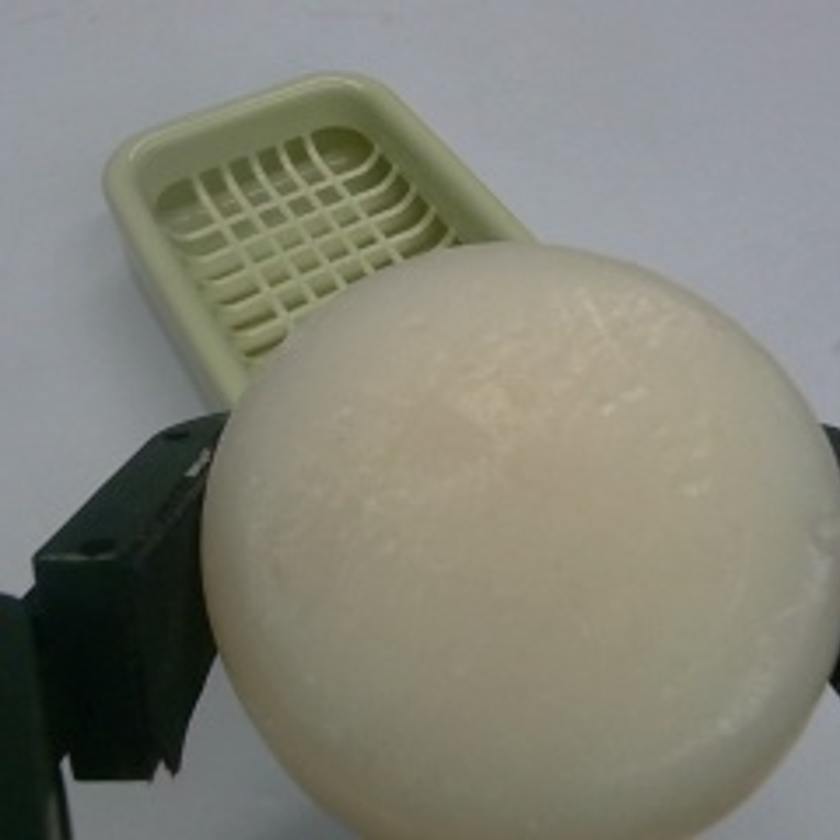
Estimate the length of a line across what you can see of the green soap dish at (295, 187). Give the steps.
Real size ≈ 8.6 cm
Edges: (149, 290), (431, 134)
Size in pixels = sqrt((431 - 149)^2 + (290 - 134)^2) = 322 px
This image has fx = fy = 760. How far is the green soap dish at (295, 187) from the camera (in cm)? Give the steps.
Depth = focal length * real size / size in pixels = 760 * 8.6 / 322 = 20.3 cm
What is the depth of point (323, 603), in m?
0.065
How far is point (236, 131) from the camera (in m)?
0.210
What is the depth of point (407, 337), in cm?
7.4
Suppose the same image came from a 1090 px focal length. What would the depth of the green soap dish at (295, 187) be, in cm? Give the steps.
Depth = focal length * real size / size in pixels = 1090 * 8.6 / 322 = 29.1 cm
